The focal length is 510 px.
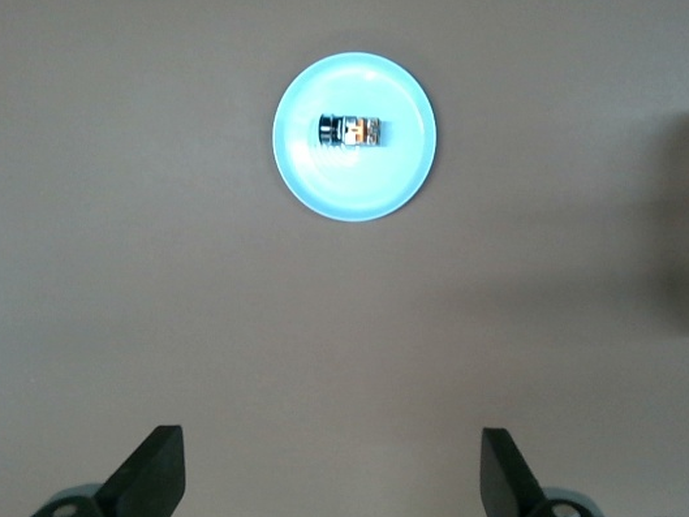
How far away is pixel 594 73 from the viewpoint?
0.54m

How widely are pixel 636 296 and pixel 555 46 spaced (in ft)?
0.98

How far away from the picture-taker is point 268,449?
2.185ft

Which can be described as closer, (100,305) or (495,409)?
(495,409)

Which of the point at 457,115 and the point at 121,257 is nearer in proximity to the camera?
the point at 457,115

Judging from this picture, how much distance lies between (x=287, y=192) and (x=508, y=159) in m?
0.26

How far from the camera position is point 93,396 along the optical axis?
0.69m

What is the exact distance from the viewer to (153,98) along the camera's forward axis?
24.15 inches

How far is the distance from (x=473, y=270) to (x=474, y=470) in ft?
0.86

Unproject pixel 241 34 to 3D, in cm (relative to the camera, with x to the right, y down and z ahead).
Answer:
(-11.8, -25.8, 58.8)

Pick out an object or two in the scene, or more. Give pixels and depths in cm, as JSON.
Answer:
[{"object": "plate", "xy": [393, 188], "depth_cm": 58.5}, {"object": "switch", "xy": [351, 130], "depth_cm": 55.6}]

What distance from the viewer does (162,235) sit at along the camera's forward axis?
63.9 cm

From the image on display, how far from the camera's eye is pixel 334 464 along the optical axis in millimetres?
657

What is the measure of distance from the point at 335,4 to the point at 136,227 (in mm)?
359

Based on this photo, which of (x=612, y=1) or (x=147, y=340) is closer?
(x=612, y=1)

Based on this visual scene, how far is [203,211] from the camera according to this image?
62.7cm

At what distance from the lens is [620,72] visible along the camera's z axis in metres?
0.54

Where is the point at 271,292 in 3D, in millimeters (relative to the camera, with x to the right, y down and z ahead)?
(-90, 42, 632)
